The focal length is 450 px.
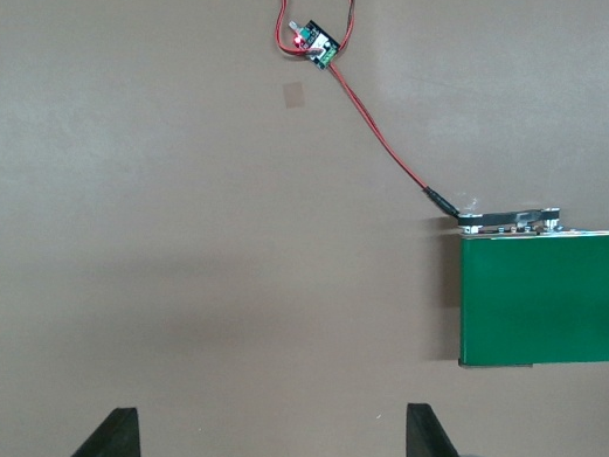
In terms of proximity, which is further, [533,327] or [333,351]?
[333,351]

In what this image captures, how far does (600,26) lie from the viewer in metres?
0.530

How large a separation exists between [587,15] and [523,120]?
0.134 meters

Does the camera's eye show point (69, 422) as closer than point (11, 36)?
No

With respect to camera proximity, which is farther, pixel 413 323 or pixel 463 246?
pixel 413 323

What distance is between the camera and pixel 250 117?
56.9cm

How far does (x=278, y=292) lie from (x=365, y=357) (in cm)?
14.4

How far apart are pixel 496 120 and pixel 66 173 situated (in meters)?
0.549

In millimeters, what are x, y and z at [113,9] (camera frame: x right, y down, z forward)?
(-235, -269, 563)

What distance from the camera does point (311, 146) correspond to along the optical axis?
0.569m

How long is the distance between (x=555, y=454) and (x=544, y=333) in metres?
0.215

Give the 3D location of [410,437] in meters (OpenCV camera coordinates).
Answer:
(0.034, 0.066, 0.140)

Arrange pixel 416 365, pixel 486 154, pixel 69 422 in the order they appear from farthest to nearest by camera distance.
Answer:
1. pixel 69 422
2. pixel 416 365
3. pixel 486 154

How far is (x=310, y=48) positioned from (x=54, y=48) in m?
0.323

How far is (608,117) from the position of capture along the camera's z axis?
0.542m

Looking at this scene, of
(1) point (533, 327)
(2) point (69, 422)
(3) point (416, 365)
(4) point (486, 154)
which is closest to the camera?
(1) point (533, 327)

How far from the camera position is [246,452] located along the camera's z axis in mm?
623

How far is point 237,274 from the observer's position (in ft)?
1.949

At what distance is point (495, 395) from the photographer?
0.592 metres

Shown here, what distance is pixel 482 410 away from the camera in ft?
1.953

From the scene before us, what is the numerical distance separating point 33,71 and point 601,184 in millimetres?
723

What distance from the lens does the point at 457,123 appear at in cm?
55.4

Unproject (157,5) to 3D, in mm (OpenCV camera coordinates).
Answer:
(-180, -273, 559)
